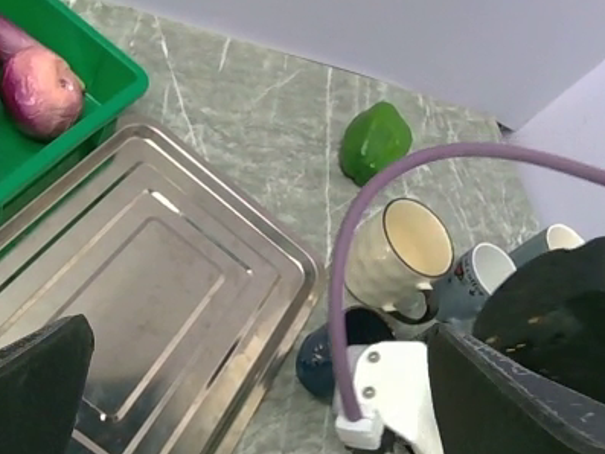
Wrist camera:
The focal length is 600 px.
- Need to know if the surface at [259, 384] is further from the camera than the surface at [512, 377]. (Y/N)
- Y
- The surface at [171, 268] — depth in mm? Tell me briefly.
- Depth: 526 mm.
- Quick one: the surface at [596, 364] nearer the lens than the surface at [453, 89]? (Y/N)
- Y
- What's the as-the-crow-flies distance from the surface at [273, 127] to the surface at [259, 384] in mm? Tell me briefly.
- About 311 mm, straight-line.
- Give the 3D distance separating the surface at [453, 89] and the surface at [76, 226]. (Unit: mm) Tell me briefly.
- They're about 619 mm apart.
